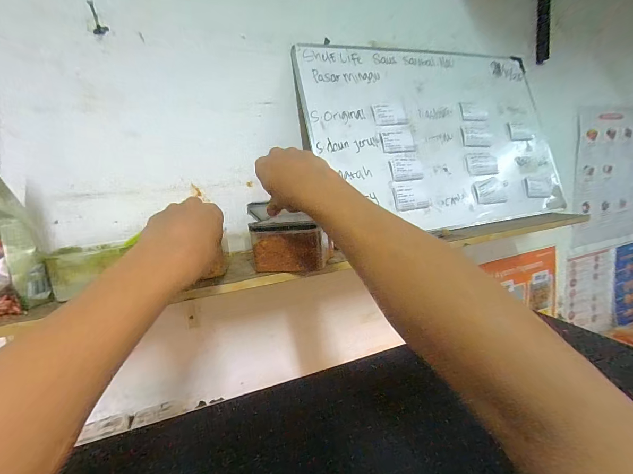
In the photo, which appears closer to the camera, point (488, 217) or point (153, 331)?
point (153, 331)

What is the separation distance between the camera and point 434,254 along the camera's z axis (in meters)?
0.228

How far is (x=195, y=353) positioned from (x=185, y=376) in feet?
0.142

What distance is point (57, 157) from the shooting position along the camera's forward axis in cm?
46.5

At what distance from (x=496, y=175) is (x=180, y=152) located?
0.631 m

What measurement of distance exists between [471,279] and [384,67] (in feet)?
1.824

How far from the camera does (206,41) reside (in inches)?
20.26

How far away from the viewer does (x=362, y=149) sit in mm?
564

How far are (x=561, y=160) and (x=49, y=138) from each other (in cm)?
127.8

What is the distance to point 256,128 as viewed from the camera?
1.852ft

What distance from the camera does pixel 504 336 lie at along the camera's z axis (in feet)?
0.594

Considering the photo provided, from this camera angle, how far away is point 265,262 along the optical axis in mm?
406

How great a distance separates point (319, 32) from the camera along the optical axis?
0.584m

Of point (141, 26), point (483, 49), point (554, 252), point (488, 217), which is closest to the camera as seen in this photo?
point (141, 26)

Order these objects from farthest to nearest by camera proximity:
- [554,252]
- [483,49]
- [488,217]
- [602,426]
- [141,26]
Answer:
[554,252]
[483,49]
[488,217]
[141,26]
[602,426]

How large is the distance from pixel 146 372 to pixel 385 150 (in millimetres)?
593

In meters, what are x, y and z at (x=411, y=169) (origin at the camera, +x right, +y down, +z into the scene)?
(0.182, -0.128, 0.580)

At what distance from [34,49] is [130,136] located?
159 mm

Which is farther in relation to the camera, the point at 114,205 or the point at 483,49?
the point at 483,49

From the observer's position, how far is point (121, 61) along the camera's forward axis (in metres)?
0.480

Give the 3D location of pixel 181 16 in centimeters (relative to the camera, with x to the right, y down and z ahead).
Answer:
(-22.0, -35.9, 49.3)

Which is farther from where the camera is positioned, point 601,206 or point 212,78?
point 601,206

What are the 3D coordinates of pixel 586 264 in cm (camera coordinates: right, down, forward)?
(85.1, 8.6, 95.7)
